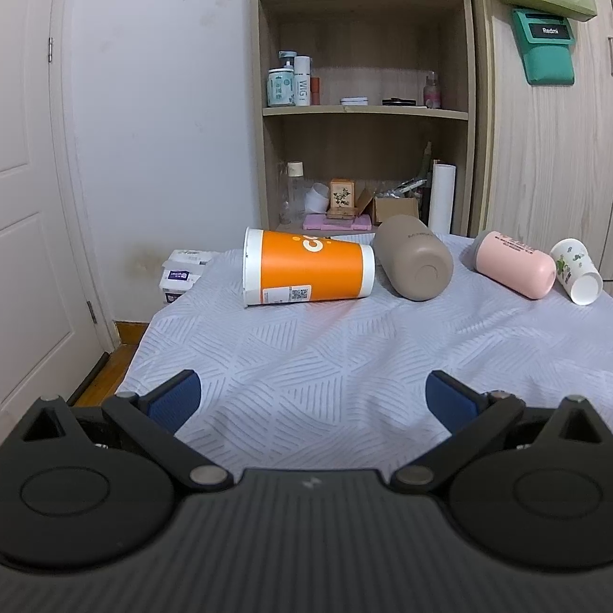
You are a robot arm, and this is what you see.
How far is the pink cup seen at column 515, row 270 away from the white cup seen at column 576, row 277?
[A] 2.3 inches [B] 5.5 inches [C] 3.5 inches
[C]
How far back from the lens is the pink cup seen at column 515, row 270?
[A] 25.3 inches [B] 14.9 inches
[B]
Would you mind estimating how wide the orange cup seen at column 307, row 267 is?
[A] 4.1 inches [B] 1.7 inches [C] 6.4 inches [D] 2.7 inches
[D]
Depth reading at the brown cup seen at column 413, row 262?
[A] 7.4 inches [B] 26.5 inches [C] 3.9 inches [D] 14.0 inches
[D]
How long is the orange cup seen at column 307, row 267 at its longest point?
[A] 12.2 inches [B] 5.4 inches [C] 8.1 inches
[B]
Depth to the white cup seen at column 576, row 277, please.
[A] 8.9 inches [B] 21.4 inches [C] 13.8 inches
[C]
